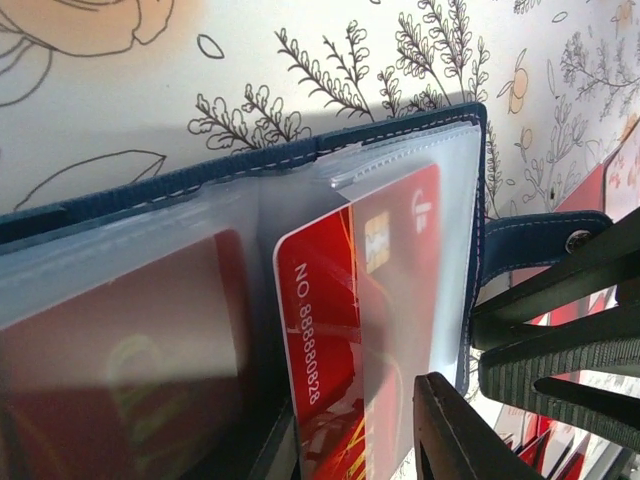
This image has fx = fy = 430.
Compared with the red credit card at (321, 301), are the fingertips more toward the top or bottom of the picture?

bottom

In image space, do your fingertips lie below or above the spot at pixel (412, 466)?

above

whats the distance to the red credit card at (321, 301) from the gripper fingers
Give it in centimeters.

3.3 cm

